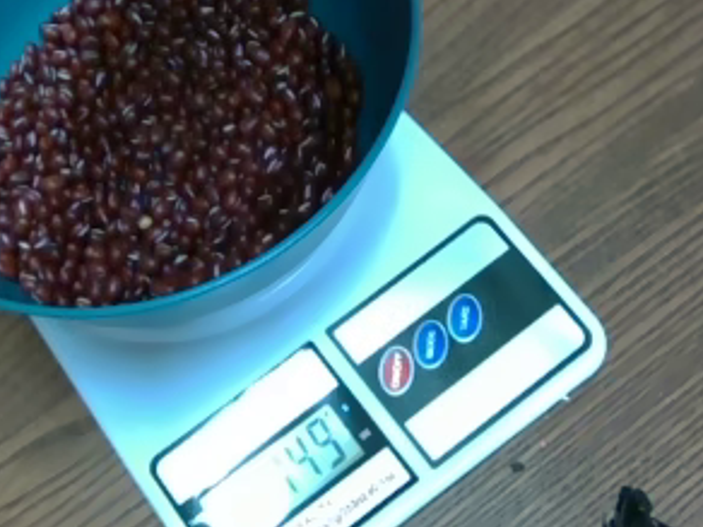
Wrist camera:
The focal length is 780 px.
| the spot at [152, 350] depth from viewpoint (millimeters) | 259 |
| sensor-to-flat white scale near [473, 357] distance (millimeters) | 263 |
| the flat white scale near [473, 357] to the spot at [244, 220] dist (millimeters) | 87 |
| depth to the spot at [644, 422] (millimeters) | 272 |
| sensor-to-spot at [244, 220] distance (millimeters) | 240 |
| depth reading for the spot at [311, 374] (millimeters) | 259 |
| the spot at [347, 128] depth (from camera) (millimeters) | 251 |
